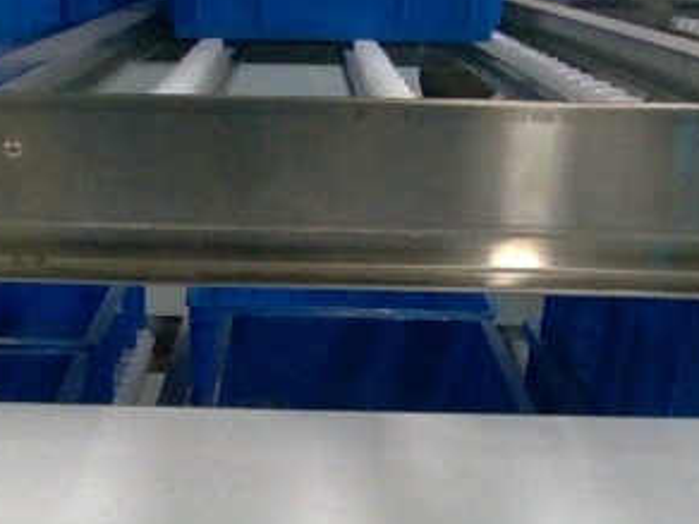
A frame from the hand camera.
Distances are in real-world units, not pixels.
A straight line from the point at column 49, row 202 to the point at column 580, row 324 would be 0.653 m long.
In this image, the depth of the point at column 49, row 202 is roughly 0.483 m.
From the viewpoint of this photo, the point at column 231, row 29 is 0.940 m away.
The photo places the point at column 405, row 10 at a depth of 0.948 m.
The point at column 580, row 324 appears at a camera distance of 1.002 m.
From where the picture was taken, the point at column 171, row 211 is about 0.495 m away.
The distance between the lens and the point at column 137, row 1 is 1.027 m.
The distance from the camera to the point at column 336, row 439 is 0.541 m.
